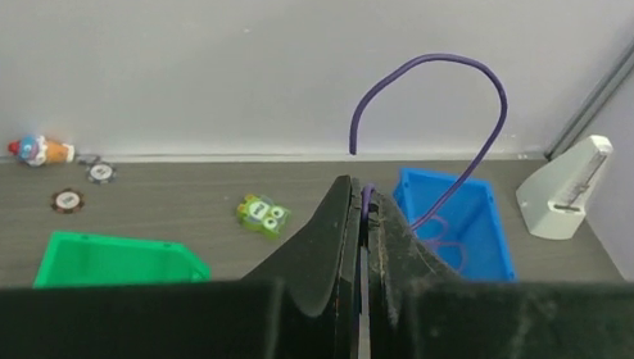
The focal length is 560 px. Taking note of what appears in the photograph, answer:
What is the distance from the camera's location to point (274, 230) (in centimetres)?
81.7

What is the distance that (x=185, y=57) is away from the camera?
75.7cm

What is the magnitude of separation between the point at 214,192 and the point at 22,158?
25.7 centimetres

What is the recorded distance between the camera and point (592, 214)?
3.554 feet

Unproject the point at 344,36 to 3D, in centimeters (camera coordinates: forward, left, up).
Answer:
(78.8, -4.1, 20.7)

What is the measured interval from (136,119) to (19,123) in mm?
145

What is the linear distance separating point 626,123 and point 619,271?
0.28 m

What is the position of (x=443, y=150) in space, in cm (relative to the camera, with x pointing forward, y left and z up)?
(105.9, -24.7, 5.6)

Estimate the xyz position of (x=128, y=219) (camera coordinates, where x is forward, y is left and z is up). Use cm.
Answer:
(78.9, 25.2, -5.3)

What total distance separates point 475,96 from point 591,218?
0.38 meters

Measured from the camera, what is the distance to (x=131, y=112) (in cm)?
80.8

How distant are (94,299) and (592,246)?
43.10 inches

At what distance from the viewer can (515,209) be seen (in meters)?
1.00

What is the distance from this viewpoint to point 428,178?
2.747 feet

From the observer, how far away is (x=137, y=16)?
694 mm

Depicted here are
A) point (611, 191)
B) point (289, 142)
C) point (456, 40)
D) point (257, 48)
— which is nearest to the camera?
point (257, 48)

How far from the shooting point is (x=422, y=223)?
895 millimetres

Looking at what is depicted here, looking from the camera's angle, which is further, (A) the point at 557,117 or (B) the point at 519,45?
(A) the point at 557,117

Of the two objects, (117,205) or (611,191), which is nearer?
(117,205)

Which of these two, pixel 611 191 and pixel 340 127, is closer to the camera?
pixel 340 127

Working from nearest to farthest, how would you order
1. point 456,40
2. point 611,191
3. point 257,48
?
1. point 257,48
2. point 456,40
3. point 611,191

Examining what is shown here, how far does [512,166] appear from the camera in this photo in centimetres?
108.8

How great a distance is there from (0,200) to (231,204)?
29.4 cm
